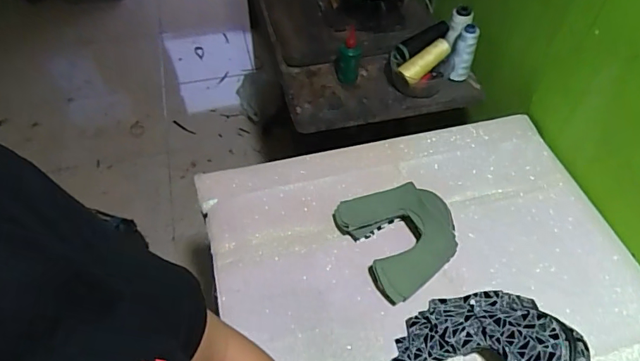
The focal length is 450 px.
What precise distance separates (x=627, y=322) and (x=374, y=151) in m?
0.44

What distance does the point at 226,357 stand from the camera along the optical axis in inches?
14.26

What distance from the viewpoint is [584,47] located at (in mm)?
700

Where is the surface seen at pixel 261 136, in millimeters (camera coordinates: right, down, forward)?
(-226, -170, 1755)

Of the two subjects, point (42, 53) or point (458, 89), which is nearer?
point (458, 89)

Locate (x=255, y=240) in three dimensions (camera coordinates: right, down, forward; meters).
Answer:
(-0.098, 0.091, 0.684)

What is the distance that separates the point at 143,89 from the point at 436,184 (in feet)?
5.11

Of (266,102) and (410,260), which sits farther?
(266,102)

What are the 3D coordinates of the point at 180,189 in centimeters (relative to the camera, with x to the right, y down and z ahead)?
(-52.2, 3.4, 170.3)

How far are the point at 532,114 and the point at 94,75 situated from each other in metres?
1.70

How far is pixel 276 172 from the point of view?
75.6 cm

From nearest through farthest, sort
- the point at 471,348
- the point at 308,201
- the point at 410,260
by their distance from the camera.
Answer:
the point at 471,348 < the point at 410,260 < the point at 308,201

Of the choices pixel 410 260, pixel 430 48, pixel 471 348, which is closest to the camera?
pixel 471 348

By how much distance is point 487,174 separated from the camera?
0.77 m

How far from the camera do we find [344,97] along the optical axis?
0.90 metres

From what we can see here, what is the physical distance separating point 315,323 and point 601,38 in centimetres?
58.4

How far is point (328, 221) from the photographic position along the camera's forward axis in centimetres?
70.6

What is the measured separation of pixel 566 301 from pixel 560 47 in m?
0.42

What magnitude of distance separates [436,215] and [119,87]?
1665mm

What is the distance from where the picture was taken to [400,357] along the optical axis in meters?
0.58

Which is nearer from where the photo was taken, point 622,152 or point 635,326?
point 635,326

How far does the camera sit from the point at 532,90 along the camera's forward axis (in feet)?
2.74

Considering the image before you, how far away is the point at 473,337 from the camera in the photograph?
21.66 inches
